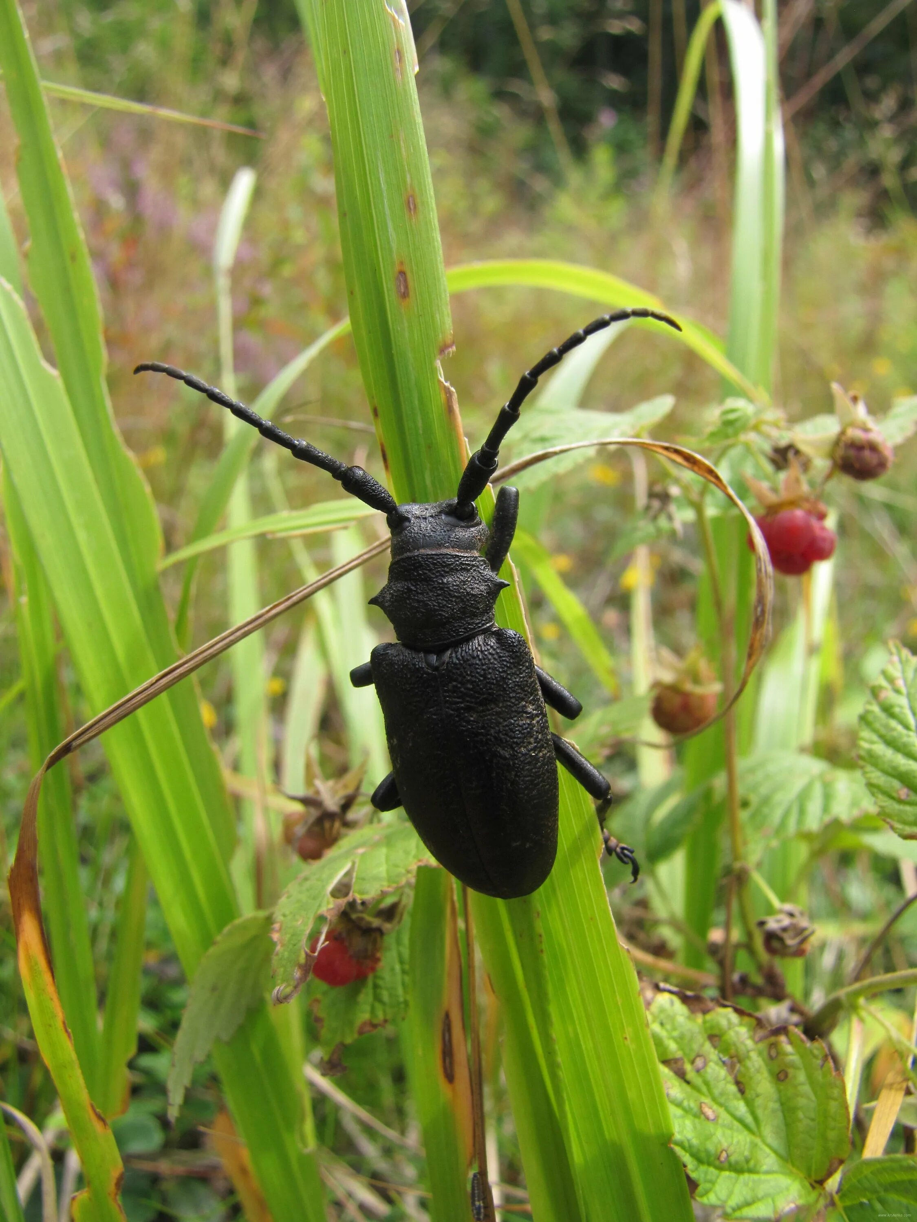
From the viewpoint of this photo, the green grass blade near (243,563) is 5.2in away.
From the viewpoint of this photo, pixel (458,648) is 3.1in away.
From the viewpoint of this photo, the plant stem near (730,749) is 3.6in away.
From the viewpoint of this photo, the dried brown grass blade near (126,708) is 3.0in away.
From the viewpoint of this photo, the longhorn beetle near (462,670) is 3.0in away.
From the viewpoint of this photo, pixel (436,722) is 3.0in away.
